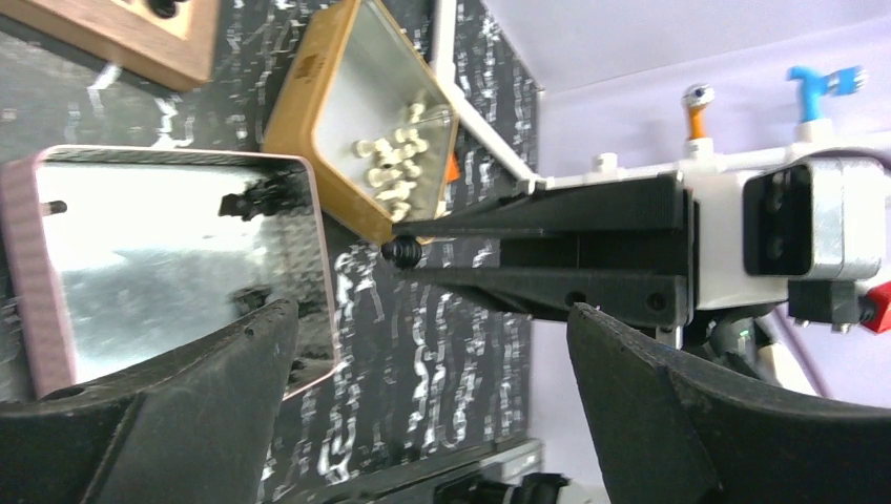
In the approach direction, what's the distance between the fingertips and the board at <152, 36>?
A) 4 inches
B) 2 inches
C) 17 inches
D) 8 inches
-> D)
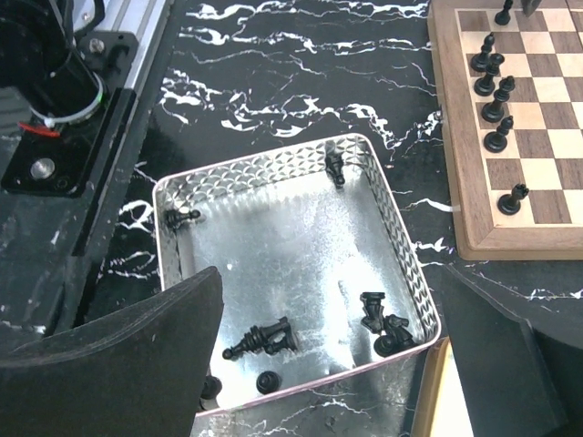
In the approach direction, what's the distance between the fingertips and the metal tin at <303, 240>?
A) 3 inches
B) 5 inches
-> B)
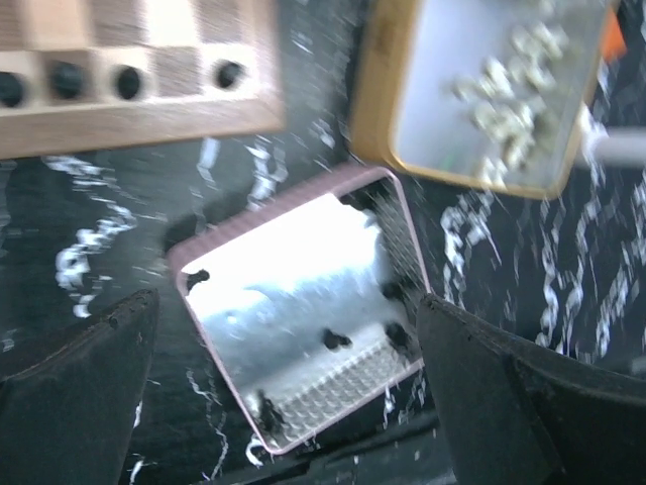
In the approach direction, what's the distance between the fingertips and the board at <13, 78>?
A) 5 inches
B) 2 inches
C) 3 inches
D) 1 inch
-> A)
